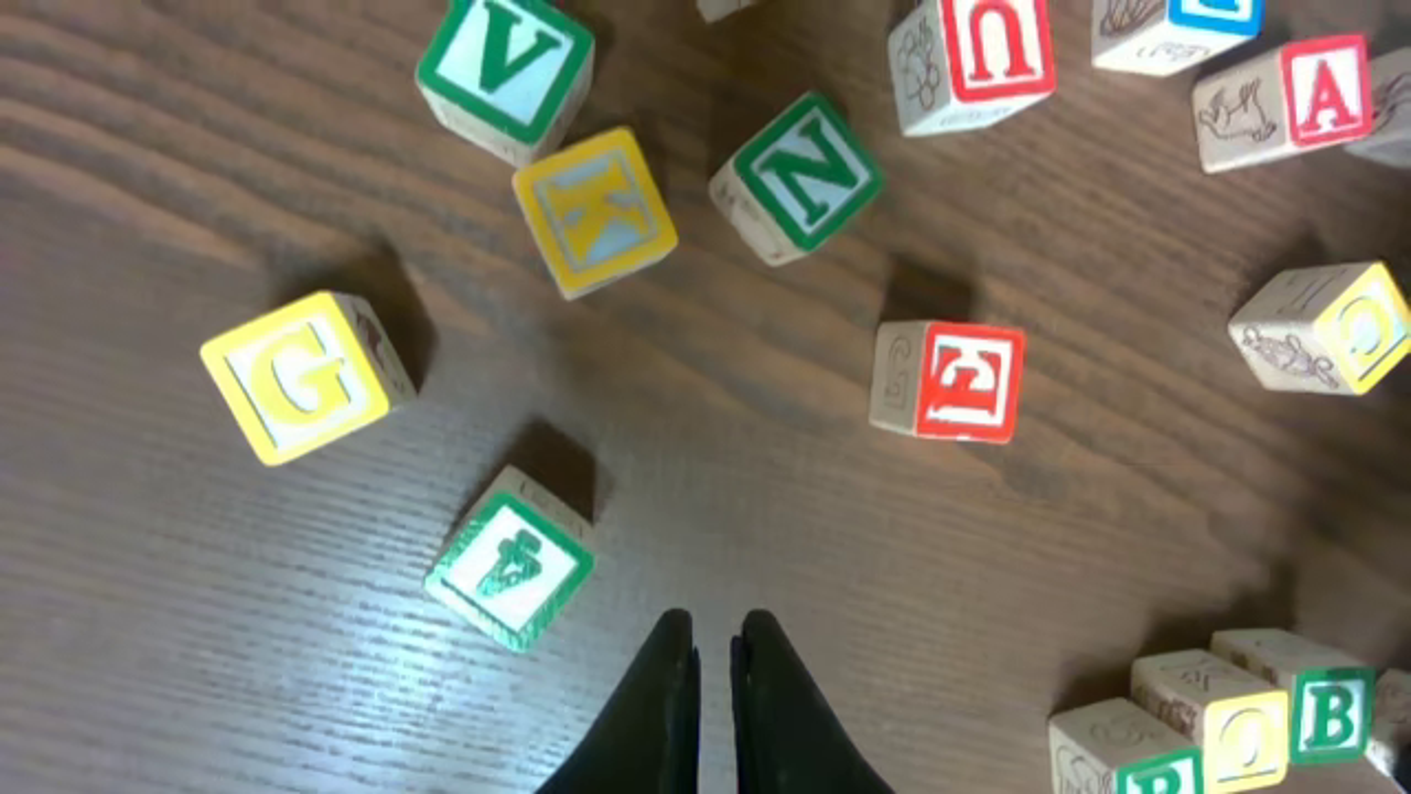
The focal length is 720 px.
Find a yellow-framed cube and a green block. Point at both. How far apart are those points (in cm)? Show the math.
Yellow-framed cube: at (305, 367), depth: about 15.6 cm
Green block: at (508, 576), depth: about 16.8 cm
Gap across the image: about 6.4 cm
Depth gap = 16.8 - 15.6 = 1.2 cm
Straight-line distance = sqrt(gap across the image^2 + depth gap^2) = sqrt(6.4^2 + 1.2^2) = 6.5 cm
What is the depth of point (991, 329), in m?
0.19
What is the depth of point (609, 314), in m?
0.20
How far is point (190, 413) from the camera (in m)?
0.18
